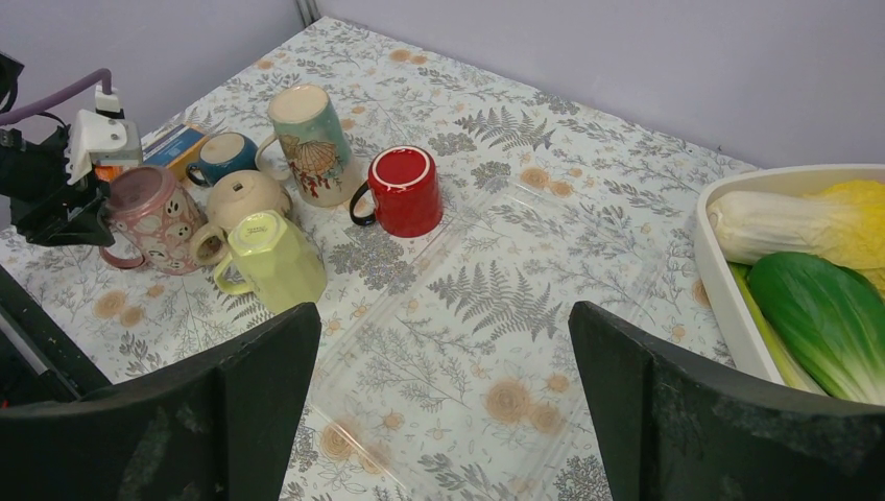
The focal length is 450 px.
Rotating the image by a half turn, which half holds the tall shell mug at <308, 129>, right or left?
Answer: right
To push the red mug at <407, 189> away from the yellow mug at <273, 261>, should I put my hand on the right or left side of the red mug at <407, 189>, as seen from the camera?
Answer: left
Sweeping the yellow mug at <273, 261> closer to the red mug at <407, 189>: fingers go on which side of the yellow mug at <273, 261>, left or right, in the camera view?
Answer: left
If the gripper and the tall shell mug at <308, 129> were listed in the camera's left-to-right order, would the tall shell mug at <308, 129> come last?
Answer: no
